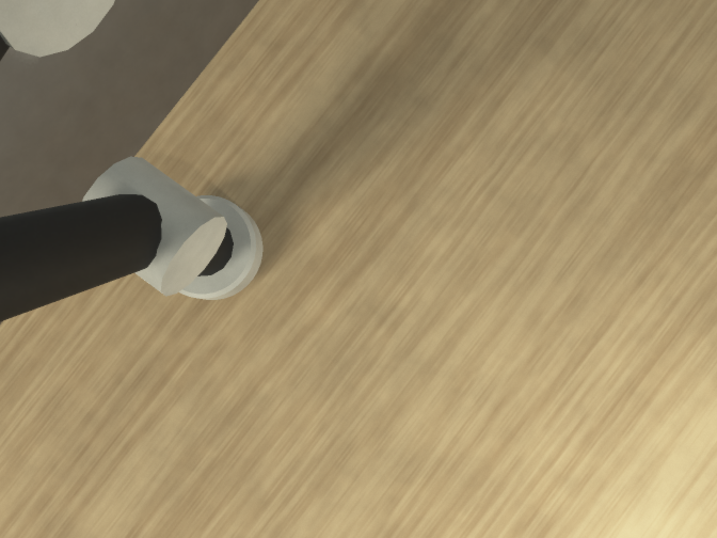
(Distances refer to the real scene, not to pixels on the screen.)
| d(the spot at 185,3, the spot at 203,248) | 58 cm |
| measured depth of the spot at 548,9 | 71 cm |
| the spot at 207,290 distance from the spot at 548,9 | 43 cm |
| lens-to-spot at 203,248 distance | 57 cm |
